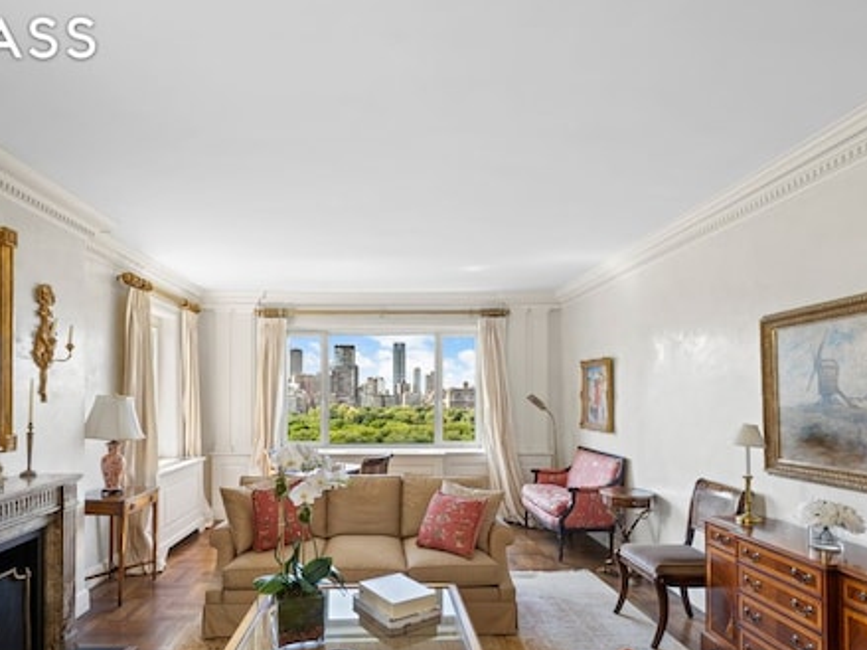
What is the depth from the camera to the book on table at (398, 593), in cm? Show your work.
Edges: (361, 600), (434, 588)
Actual size across the view ≈ 34.2 cm
Apparent size = √((434 − 361)² + (600 − 588)²) = 74 px
Focal length ≈ 560 px
Distance = focal length × actual size / apparent size = 560 × 34.2 / 74 = 258.8 cm
